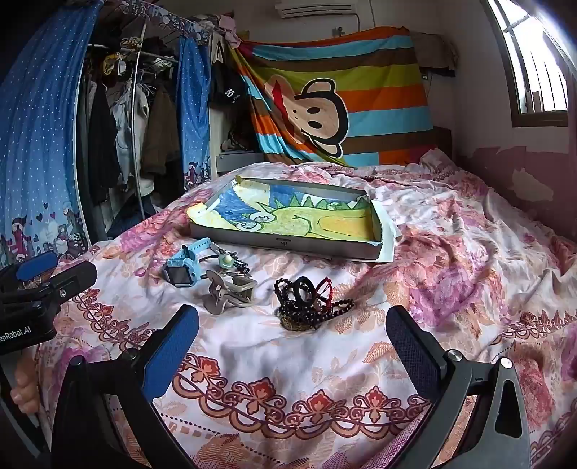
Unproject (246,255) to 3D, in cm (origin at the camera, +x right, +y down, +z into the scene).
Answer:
(-7.1, 2.0, 35.6)

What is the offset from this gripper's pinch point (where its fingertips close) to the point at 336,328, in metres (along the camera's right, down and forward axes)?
(0.042, 0.043, 0.063)

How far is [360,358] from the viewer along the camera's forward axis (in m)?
0.174

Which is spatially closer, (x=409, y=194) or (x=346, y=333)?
(x=346, y=333)

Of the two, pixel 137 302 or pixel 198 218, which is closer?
pixel 137 302

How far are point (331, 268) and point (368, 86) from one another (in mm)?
1709

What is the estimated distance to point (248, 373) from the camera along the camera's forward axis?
5.88 inches

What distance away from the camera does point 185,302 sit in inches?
9.69

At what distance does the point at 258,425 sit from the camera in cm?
11.5

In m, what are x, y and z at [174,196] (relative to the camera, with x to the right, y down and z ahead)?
(-0.727, -0.294, 1.234)

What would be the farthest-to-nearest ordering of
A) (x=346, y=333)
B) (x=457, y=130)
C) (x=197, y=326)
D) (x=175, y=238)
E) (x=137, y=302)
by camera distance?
(x=457, y=130) > (x=175, y=238) > (x=137, y=302) > (x=346, y=333) > (x=197, y=326)

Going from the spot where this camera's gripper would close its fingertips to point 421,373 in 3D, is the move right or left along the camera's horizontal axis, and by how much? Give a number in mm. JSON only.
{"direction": "right", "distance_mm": 50}

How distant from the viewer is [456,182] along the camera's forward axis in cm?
103.2

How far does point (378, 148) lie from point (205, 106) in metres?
1.286

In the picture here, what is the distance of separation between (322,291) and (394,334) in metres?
0.208

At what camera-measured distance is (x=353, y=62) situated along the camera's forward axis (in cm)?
126.7

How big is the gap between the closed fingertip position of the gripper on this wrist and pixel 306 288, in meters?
0.170

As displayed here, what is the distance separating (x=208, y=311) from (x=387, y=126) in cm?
178.7

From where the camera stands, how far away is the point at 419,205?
25.12 inches

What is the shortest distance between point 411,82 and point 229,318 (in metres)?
2.022

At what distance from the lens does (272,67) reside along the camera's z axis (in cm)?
132.8

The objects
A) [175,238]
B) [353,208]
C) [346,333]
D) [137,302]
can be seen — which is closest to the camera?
[346,333]

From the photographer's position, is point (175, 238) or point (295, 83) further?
point (295, 83)

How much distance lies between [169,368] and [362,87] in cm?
190.8

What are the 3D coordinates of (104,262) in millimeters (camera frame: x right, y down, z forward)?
(-323, 34, 283)

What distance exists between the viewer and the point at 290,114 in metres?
1.486

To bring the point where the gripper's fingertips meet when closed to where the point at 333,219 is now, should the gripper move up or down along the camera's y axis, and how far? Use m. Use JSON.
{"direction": "up", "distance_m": 0.088}
